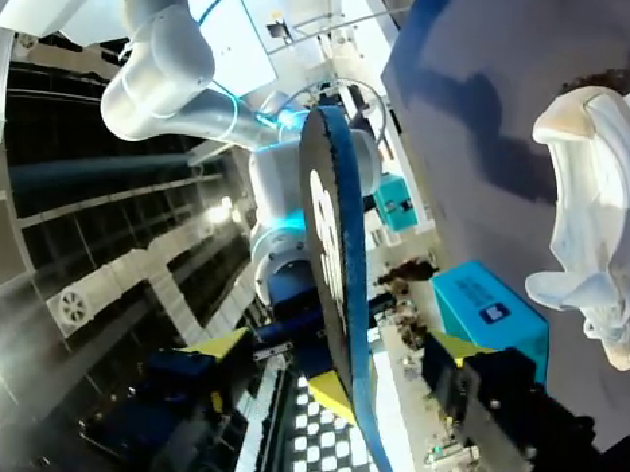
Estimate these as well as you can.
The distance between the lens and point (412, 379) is 7.6 metres.
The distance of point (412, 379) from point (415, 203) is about 8.1 metres.
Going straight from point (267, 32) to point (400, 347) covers 8.9 metres.
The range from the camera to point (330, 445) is 5.6 metres.
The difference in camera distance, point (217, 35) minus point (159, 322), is -2.9 metres.
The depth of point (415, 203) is 1.5 metres.
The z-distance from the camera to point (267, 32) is 3.1 metres.
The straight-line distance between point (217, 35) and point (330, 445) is 7.8 metres.
